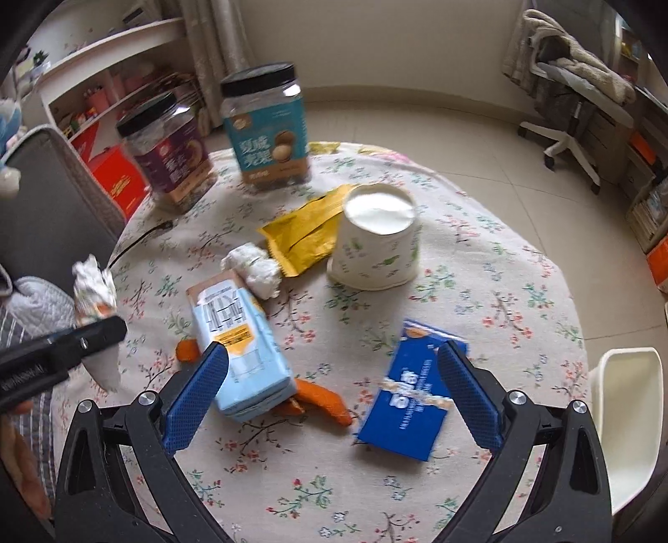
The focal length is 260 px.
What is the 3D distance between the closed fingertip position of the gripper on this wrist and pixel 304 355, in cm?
8.1

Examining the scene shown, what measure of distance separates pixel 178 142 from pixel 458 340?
0.379 meters

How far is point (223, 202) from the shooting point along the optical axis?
0.312 m

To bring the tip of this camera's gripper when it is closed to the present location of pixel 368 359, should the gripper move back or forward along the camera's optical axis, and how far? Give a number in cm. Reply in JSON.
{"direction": "forward", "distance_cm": 6.5}

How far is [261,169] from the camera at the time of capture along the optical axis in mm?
293

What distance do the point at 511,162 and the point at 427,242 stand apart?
0.951m

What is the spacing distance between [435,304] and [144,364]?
0.954ft

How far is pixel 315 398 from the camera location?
0.537ft

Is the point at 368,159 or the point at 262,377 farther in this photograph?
the point at 368,159

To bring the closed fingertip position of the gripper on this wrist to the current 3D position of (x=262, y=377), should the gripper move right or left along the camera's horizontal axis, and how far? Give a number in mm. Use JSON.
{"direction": "left", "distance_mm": 44}

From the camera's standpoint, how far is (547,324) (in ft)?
0.610

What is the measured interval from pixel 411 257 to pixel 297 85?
0.234 meters

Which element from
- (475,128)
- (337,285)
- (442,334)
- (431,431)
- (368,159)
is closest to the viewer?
(431,431)

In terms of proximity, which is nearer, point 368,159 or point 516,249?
point 516,249

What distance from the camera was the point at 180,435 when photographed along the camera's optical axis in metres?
0.060

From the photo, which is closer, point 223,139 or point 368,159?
point 368,159

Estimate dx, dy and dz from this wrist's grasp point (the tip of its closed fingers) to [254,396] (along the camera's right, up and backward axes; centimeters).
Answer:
(-4.8, -3.7, -0.6)

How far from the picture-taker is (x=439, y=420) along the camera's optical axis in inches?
5.71

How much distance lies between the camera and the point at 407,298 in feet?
0.731

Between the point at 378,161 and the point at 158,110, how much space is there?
1.005ft

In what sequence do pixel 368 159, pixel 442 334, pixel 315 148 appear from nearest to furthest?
pixel 442 334 < pixel 368 159 < pixel 315 148

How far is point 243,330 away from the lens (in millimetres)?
169

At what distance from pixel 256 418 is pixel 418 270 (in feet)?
0.633

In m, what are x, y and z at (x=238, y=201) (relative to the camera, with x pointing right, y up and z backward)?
(-0.125, 0.092, -0.308)

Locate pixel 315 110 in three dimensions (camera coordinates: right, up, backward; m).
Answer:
(-0.103, 0.858, -1.165)

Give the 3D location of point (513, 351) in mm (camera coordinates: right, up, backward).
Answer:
(158, -69, -179)

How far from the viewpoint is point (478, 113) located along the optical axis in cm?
112.1
